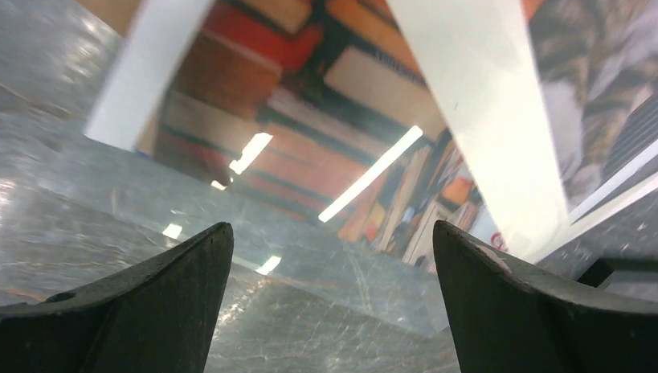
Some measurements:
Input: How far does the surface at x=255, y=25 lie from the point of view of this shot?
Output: 12.6 cm
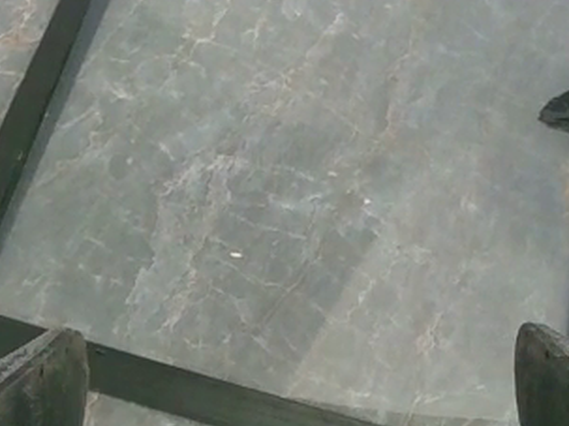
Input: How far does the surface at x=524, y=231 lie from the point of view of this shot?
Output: 45.8 cm
